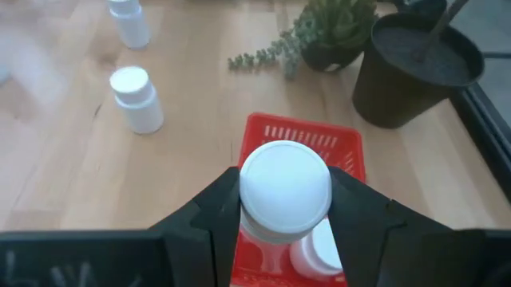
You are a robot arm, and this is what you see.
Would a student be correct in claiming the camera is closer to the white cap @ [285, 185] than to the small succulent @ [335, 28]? yes
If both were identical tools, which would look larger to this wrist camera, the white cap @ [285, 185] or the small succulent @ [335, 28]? the white cap
